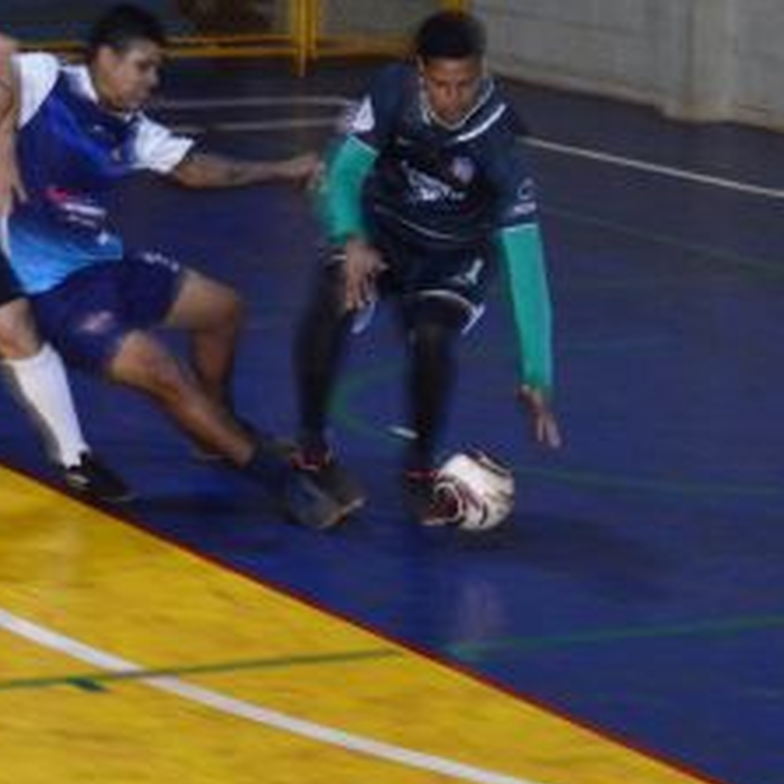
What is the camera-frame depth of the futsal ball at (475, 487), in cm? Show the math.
Edge pixels: (475, 451), (475, 533)
Real size across the view ≈ 24.4 cm
Size in pixels = 533 - 451 = 82 px
Focal length ≈ 3600 px
Depth = focal length × real size / size in pixels = 3600 × 24.4 / 82 = 1071.2 cm
